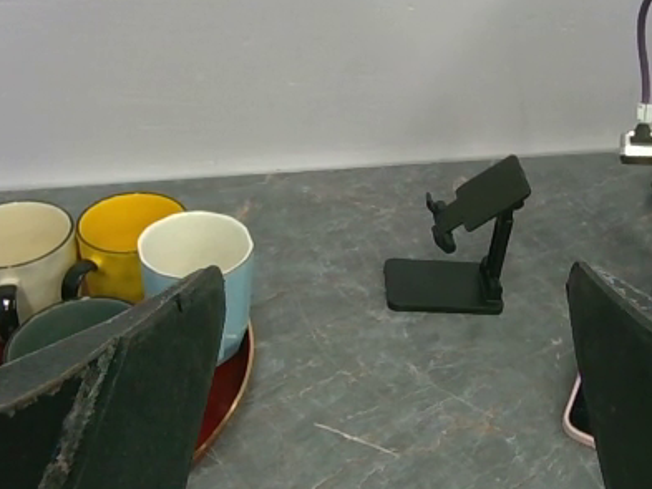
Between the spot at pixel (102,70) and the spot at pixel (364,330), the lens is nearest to the spot at pixel (364,330).
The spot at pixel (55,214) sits 56.3cm from the camera.
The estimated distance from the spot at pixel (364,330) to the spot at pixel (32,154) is 43.3cm.
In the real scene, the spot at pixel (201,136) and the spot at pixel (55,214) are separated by 26.1cm, point to point.
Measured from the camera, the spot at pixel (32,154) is 75.8cm away.
